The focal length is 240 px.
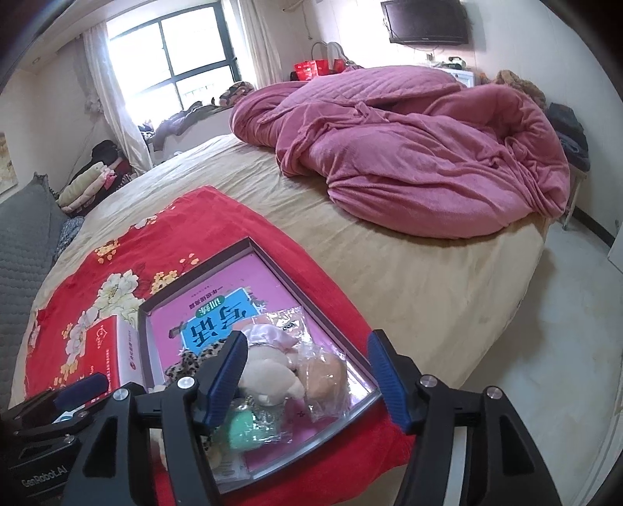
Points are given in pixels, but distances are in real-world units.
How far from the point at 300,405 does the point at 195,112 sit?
3.068 m

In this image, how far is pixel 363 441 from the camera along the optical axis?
0.178 metres

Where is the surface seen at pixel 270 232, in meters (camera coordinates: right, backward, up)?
(-0.068, -0.413, 0.070)

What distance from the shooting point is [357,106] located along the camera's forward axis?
404 mm

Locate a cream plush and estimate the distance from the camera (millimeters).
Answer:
(269, 376), 170 millimeters

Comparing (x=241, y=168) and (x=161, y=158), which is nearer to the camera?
(x=241, y=168)

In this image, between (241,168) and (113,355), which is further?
(241,168)

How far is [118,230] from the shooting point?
0.682m

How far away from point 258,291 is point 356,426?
0.215 meters

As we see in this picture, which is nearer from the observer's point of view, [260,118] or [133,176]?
[260,118]

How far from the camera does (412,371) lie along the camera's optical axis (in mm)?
83

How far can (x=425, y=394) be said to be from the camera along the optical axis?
0.069 m

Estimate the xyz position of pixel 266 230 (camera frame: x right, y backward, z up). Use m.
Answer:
(-0.076, -0.423, 0.076)

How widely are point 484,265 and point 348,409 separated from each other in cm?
28.4

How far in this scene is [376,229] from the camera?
38.0 centimetres

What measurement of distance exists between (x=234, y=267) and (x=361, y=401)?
10.67 inches

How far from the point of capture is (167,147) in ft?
7.033

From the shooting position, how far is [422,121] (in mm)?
353
